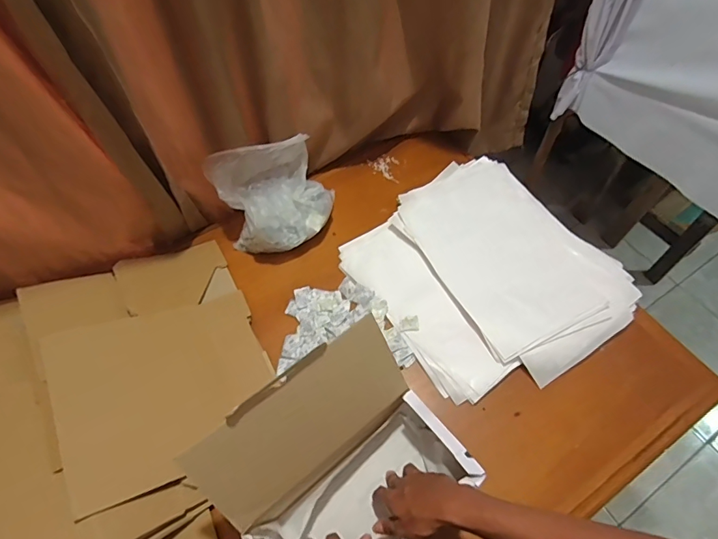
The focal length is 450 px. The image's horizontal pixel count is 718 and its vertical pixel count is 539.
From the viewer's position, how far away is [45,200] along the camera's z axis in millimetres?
652

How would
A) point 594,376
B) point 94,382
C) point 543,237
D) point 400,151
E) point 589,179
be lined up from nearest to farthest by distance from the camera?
point 94,382, point 594,376, point 543,237, point 400,151, point 589,179

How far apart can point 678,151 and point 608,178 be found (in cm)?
68.1

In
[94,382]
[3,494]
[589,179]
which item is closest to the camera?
[3,494]

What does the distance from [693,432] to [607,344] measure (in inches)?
36.25

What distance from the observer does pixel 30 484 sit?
0.567 metres

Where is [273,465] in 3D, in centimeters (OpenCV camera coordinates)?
(-10.8, 24.9, 56.9)

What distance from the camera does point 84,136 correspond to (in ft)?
2.025

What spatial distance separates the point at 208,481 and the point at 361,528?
0.259 meters

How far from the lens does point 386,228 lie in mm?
877

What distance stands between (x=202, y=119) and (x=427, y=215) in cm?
43.9

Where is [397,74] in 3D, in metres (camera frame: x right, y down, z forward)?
(0.075, -0.376, 0.861)

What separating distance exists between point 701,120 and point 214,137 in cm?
92.0

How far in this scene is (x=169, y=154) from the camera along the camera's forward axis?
74.3cm

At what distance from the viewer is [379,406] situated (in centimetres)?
61.6

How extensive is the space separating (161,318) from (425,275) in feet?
1.556

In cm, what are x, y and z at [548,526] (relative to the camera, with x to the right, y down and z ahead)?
(18.4, 24.8, 43.2)

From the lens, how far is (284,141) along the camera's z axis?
0.816 metres

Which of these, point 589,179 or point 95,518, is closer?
point 95,518

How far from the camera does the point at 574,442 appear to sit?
686mm

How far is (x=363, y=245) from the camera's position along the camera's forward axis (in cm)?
86.4

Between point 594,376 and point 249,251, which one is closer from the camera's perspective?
point 594,376

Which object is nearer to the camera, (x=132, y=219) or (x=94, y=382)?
(x=94, y=382)
